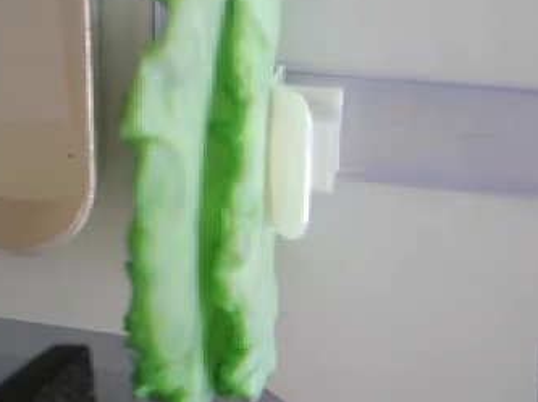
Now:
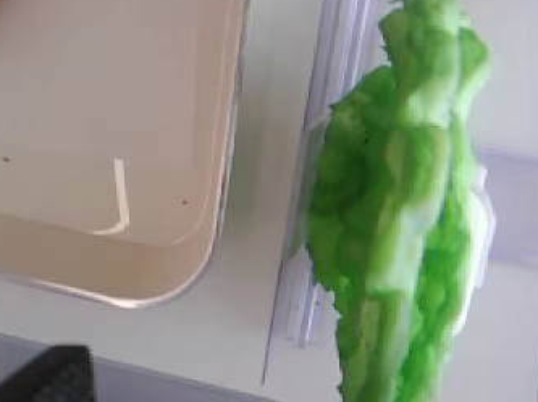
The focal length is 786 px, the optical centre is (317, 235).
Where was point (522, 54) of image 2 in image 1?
out of view
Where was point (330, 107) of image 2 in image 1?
hidden
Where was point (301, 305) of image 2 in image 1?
hidden
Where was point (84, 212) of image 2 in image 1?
out of view
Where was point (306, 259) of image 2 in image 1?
hidden
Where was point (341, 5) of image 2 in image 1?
out of view
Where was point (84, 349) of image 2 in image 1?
on the gripper
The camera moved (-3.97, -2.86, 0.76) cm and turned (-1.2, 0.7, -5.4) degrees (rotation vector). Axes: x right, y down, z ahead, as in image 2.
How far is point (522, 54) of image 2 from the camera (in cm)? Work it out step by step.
In image 1: out of view, so can't triangulate
Estimated depth ≈ 22.2 cm
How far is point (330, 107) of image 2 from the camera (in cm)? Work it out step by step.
In image 1: hidden, so can't triangulate
Estimated depth ≈ 22.5 cm
